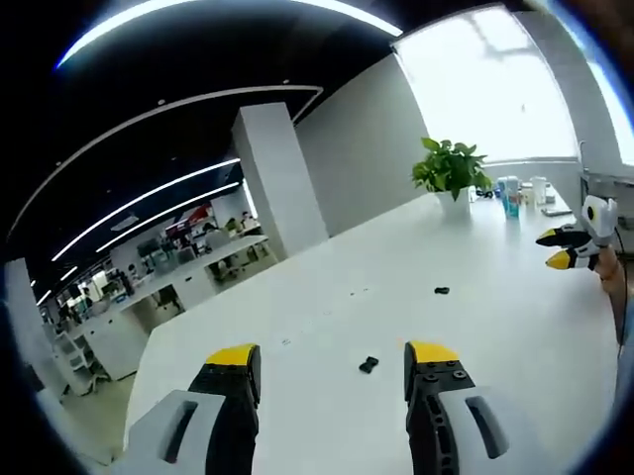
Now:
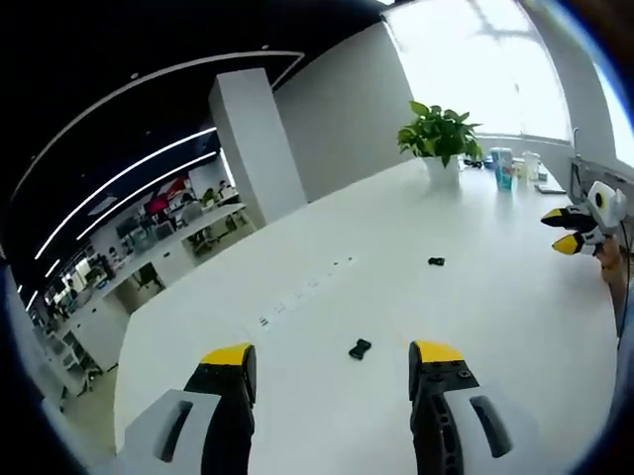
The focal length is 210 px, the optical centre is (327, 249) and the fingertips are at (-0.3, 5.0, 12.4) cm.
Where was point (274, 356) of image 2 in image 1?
[286, 372]
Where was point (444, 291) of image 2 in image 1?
[449, 316]
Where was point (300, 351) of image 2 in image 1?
[312, 368]
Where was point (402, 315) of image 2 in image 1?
[408, 335]
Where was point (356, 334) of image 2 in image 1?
[365, 353]
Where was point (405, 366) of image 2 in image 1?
[401, 368]
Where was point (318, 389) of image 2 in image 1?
[327, 399]
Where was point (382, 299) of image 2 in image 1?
[391, 324]
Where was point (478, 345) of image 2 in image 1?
[482, 364]
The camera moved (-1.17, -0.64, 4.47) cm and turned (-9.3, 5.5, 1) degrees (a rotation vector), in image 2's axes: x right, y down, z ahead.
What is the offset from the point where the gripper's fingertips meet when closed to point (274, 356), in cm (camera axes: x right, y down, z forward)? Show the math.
Match in image 1: (286, 372)
Lens distortion: too large to triangulate
Depth: about 28.6 cm
Right of the camera: about -8.1 cm
Down from the camera: about 16.5 cm
Offset = (right, down, depth) - fingertips = (-8.1, 16.5, 28.6) - (-0.3, 5.0, 12.4) = (-7.8, 11.5, 16.2) cm
Is that point where the fingertips would close? no
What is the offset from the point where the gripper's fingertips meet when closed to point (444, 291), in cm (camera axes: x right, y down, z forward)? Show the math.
Match in image 1: (449, 316)
Lens distortion: too large to triangulate
Depth: about 29.8 cm
Right of the camera: about 18.9 cm
Down from the camera: about 6.8 cm
Offset = (right, down, depth) - fingertips = (18.9, 6.8, 29.8) - (-0.3, 5.0, 12.4) = (19.2, 1.8, 17.4) cm
Is that point where the fingertips would close? no
